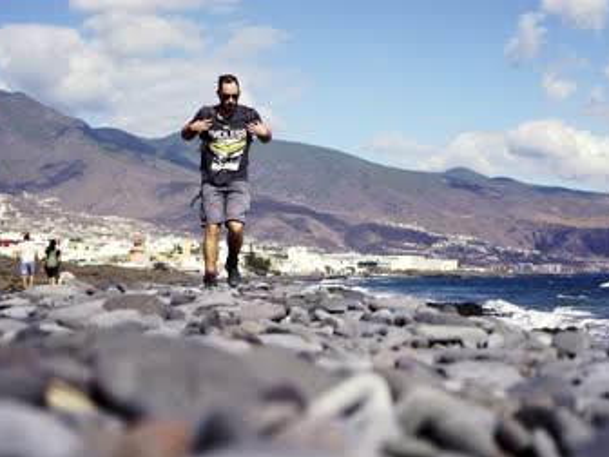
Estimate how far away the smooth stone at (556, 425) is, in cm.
331.1
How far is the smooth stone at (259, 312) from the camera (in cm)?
708.0
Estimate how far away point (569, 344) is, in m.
6.21
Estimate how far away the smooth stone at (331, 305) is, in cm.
811.7
